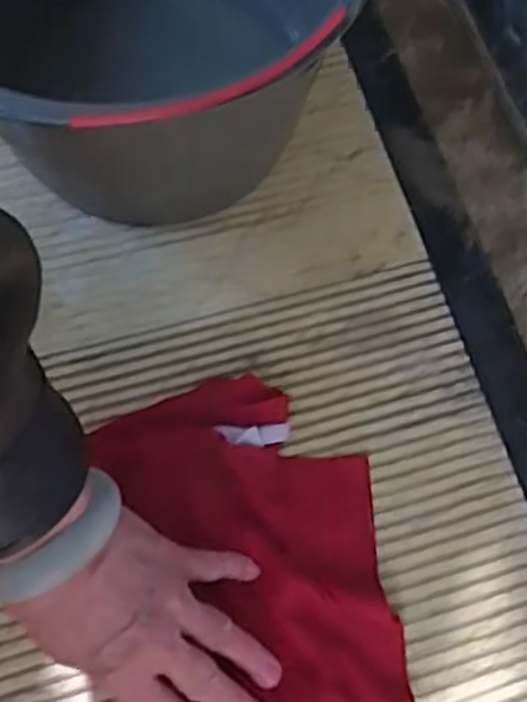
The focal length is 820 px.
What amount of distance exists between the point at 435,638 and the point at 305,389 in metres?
0.154

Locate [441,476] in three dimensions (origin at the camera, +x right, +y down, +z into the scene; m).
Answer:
(0.104, 0.073, 0.480)

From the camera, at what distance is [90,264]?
51.1 cm

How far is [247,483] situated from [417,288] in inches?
6.67

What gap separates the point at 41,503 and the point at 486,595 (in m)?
0.255

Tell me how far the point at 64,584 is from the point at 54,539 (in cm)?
2.0

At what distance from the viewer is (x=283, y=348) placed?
19.70 inches

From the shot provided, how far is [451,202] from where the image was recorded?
0.567 meters

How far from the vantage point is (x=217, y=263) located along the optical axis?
518 mm

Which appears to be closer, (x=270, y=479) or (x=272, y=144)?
(x=270, y=479)

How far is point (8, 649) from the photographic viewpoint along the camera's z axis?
1.445 ft

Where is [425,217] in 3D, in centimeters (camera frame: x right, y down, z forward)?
(11.1, -9.1, 54.9)

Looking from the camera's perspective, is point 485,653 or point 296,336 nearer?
point 485,653

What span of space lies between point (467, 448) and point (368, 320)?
9.8 centimetres

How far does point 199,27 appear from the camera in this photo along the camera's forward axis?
22.39 inches

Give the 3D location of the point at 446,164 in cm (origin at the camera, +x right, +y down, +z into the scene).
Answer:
(13.4, -13.6, 58.4)

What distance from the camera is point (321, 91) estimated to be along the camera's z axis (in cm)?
57.3

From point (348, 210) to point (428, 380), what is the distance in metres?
0.126

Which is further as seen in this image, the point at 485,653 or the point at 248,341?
the point at 248,341

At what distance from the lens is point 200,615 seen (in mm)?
396

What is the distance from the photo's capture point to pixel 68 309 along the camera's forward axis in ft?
1.642
